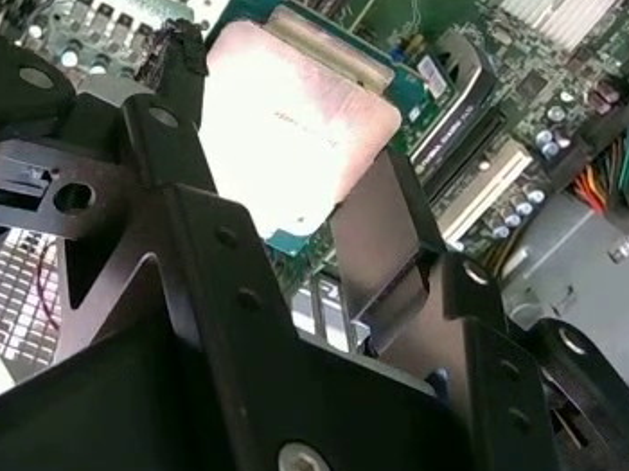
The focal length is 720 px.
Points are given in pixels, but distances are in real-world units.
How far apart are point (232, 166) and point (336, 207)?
1.07 inches

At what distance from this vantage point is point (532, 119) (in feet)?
1.215

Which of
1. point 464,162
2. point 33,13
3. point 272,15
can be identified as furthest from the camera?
point 464,162

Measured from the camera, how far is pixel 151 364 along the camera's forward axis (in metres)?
0.077

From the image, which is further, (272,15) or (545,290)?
(545,290)

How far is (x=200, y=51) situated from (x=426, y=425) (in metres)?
0.082

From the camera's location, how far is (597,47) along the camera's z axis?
350 millimetres

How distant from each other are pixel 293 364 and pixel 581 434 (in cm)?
5.9

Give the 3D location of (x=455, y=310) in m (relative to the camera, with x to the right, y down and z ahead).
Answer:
(0.022, 0.011, 0.116)

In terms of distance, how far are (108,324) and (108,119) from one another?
0.035 meters

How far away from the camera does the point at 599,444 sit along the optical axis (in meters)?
0.112

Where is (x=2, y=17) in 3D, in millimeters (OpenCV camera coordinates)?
(-139, -97, 298)

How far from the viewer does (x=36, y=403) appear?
0.066m

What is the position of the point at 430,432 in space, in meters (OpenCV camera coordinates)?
(0.014, 0.024, 0.094)

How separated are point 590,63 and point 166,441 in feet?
1.104

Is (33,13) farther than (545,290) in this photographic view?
No

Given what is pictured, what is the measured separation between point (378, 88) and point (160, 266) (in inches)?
3.12

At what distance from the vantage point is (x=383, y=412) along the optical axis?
0.092 meters

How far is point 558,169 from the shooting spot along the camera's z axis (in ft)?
1.231

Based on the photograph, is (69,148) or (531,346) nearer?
(69,148)

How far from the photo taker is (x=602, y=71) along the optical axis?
1.174 feet

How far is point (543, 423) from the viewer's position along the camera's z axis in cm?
9.6

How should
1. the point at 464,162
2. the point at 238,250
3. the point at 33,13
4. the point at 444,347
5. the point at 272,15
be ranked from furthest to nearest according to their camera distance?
the point at 464,162 > the point at 33,13 > the point at 272,15 > the point at 444,347 > the point at 238,250
